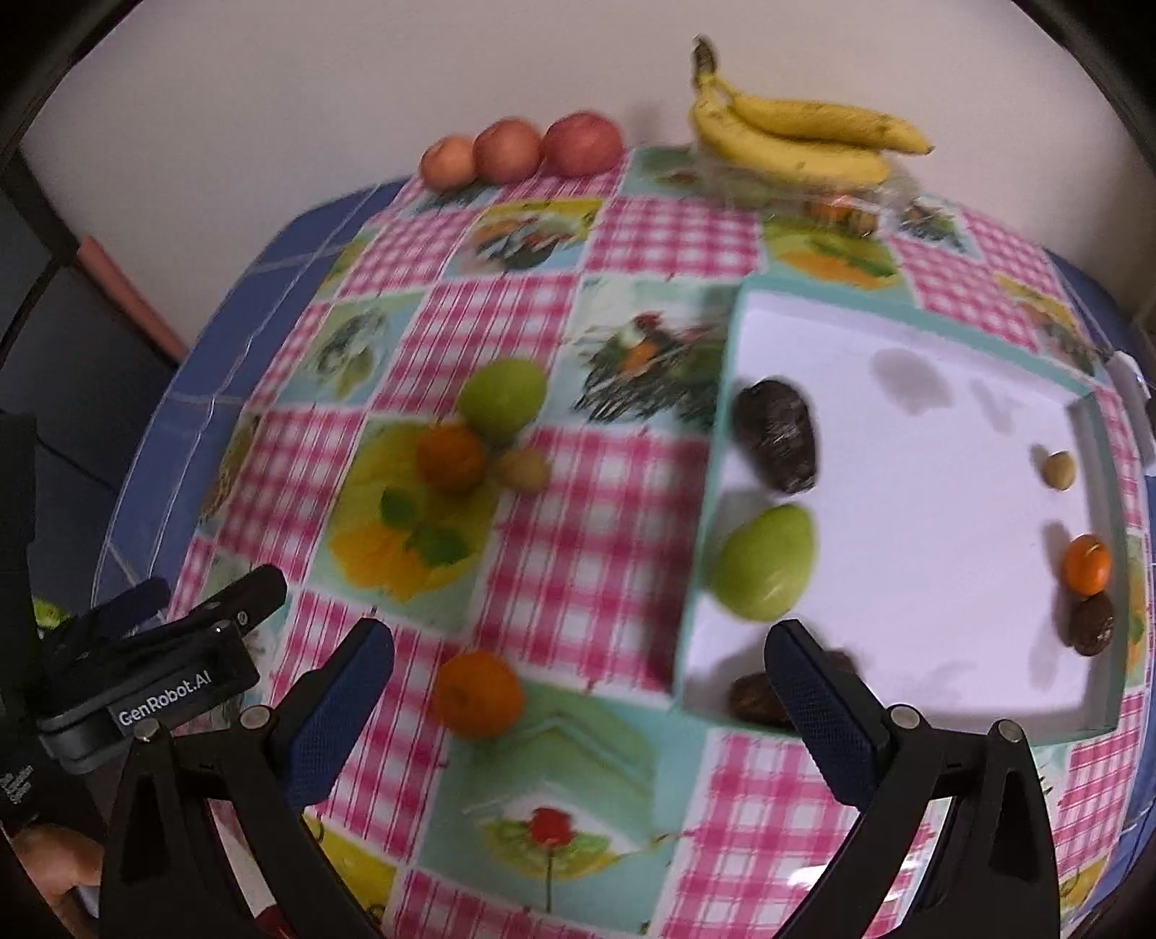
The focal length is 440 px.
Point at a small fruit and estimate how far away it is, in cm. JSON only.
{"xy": [522, 470], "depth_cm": 20.9}
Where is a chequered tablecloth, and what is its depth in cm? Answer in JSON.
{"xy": [600, 506], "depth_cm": 21.5}
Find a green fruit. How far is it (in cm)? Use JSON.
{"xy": [503, 398], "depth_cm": 21.6}
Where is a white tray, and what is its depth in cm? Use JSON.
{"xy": [940, 463], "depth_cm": 17.8}
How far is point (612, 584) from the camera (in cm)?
19.9
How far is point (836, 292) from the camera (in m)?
0.203
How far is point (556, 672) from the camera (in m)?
0.187
